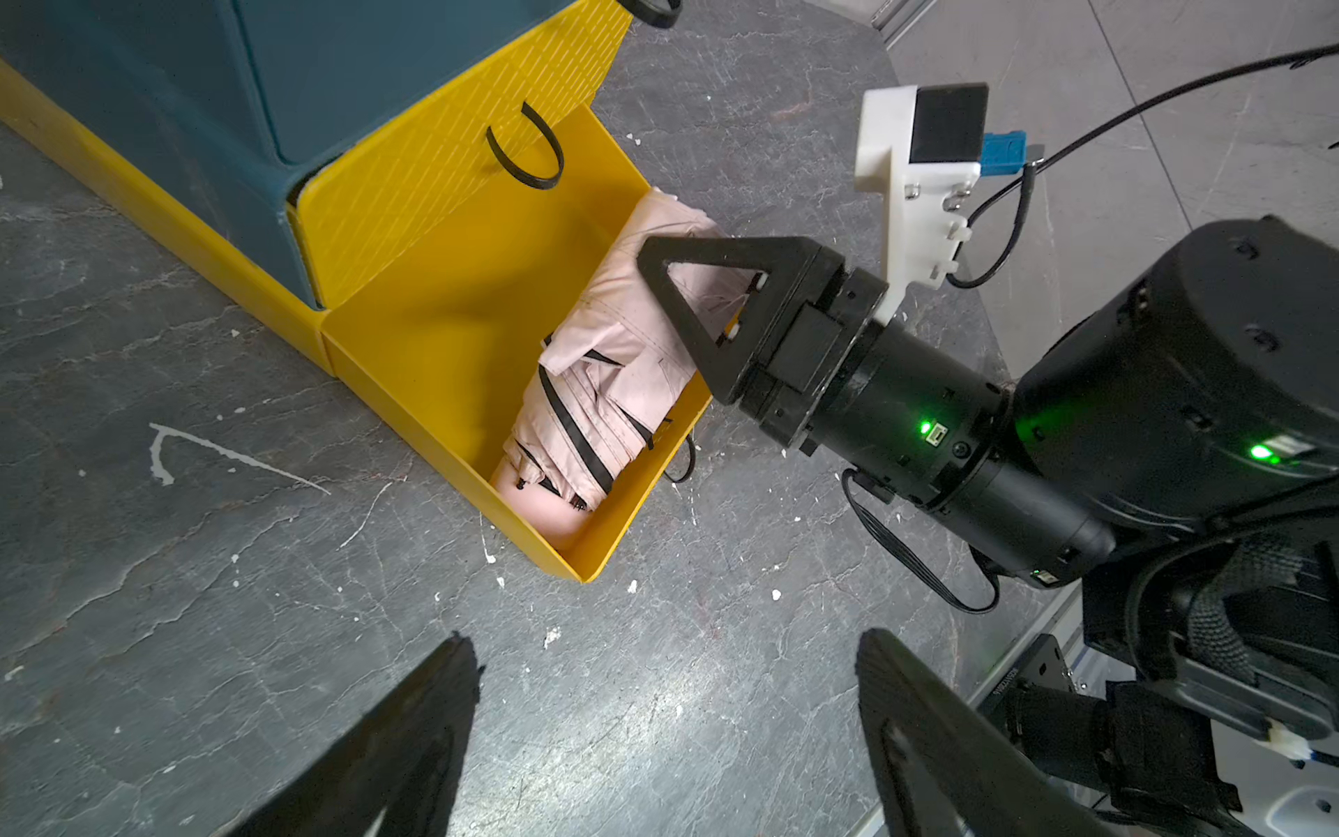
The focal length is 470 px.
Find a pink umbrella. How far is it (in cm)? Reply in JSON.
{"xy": [616, 377], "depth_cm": 21.4}
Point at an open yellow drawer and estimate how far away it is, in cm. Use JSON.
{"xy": [448, 340], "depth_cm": 26.1}
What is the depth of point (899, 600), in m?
0.394
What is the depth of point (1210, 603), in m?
0.147
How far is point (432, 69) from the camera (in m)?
0.124
